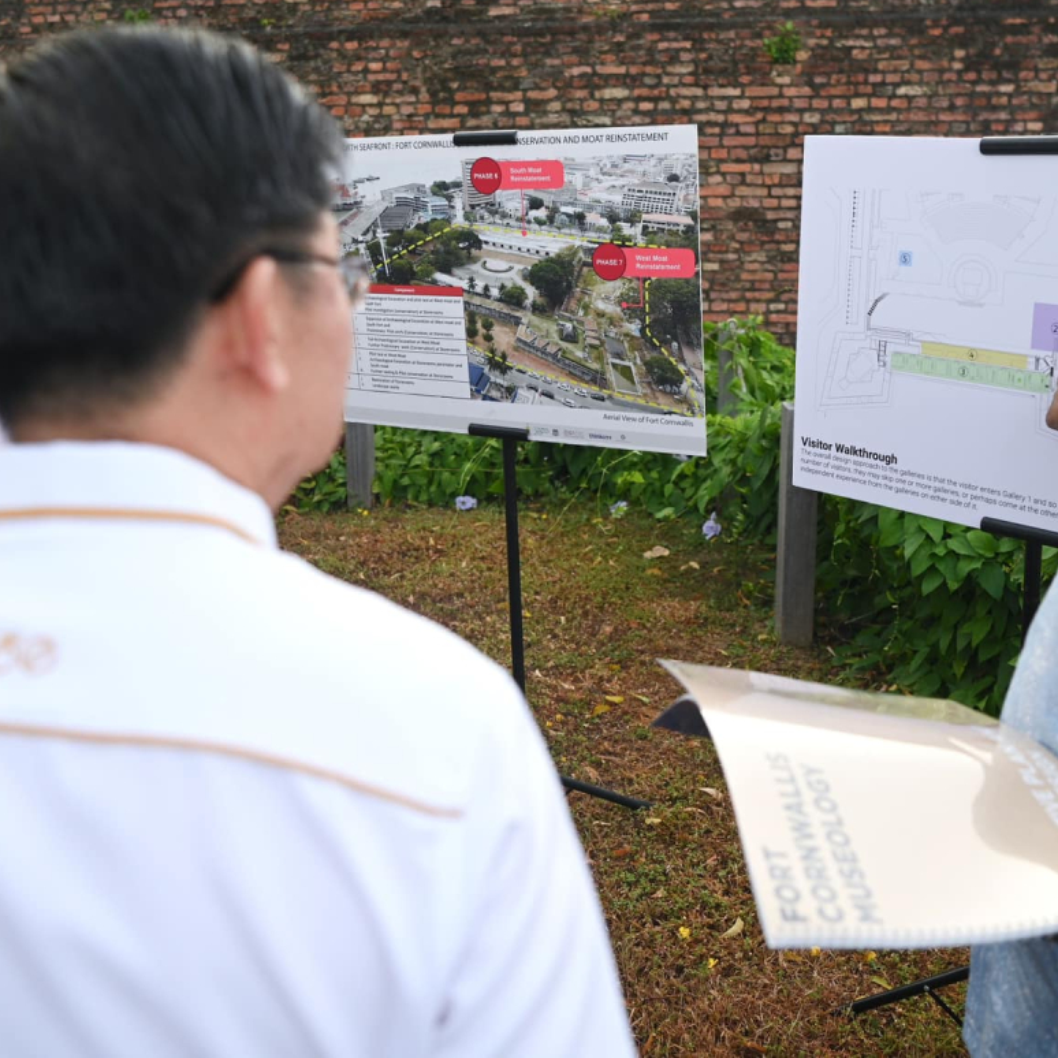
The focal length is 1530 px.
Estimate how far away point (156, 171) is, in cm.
103.2
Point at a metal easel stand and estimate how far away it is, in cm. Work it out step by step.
Pixel: (516, 598)
Edges: (484, 424), (587, 793)
Size in pixels = √((587 - 484)² + (793 - 424)²) = 383 px
Actual size ≈ 67.6 cm
Depth = focal length × actual size / size in pixels = 1530 × 67.6 / 383 = 270.0 cm
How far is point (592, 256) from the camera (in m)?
2.641
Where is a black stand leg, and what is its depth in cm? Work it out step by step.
Pixel: (1028, 614)
Edges: (915, 994), (1039, 529)
Size in pixels = √((1039 - 915)² + (994 - 529)²) = 481 px
Actual size ≈ 74.2 cm
Depth = focal length × actual size / size in pixels = 1530 × 74.2 / 481 = 236.0 cm
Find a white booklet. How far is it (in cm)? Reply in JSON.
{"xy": [912, 820], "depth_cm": 124.6}
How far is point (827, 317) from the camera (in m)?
2.616
